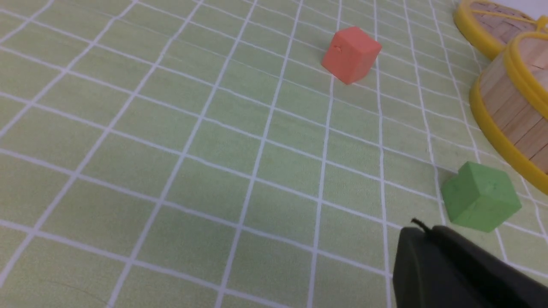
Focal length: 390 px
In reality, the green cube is 2.2 inches wide.
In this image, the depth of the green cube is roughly 11.1 inches.
